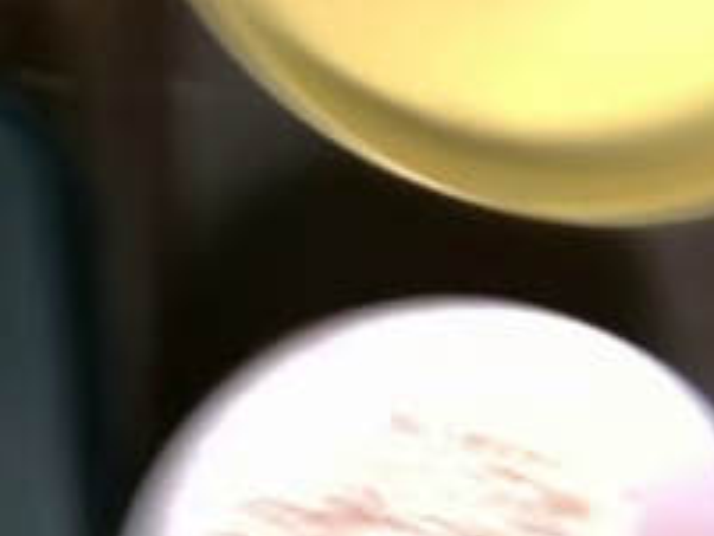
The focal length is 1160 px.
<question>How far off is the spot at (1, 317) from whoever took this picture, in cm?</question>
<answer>24 cm</answer>
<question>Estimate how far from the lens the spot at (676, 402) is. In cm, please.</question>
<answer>24 cm</answer>
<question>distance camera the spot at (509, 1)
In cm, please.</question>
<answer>25 cm</answer>
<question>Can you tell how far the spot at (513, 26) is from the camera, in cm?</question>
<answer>25 cm</answer>
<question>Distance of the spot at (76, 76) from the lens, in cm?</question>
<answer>23 cm</answer>
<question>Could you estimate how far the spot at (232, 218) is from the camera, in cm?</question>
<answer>24 cm</answer>
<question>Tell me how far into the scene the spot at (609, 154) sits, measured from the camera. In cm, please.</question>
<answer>25 cm</answer>
